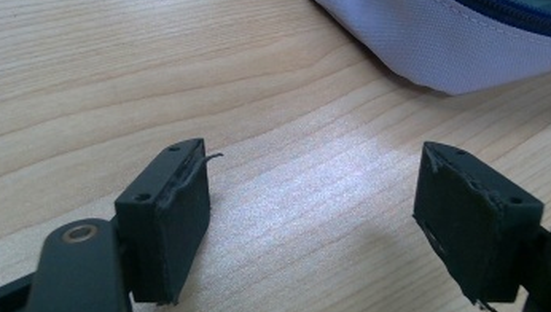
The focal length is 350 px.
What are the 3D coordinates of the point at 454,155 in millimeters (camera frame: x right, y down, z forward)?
(46, 0, 86)

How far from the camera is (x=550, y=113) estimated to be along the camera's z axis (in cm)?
15.2

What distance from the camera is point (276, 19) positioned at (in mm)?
156

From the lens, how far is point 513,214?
0.211 ft

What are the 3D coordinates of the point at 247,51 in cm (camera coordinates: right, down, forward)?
(-1.1, -4.2, 14.3)

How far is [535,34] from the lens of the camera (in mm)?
115

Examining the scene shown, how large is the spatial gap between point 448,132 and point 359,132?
39 mm

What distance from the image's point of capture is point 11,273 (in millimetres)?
91

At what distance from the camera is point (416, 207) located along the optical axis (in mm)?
103

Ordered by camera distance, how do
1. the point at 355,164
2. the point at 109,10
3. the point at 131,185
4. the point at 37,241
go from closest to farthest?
the point at 131,185, the point at 37,241, the point at 355,164, the point at 109,10

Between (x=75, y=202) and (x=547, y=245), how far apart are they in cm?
11.8

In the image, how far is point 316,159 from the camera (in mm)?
122

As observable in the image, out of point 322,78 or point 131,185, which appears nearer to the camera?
point 131,185

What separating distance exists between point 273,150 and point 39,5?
0.354ft

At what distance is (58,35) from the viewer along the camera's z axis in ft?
0.437

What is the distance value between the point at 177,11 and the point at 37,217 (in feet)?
0.314

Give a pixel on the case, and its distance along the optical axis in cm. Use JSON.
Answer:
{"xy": [464, 34], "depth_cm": 11.7}

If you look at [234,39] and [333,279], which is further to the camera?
[234,39]
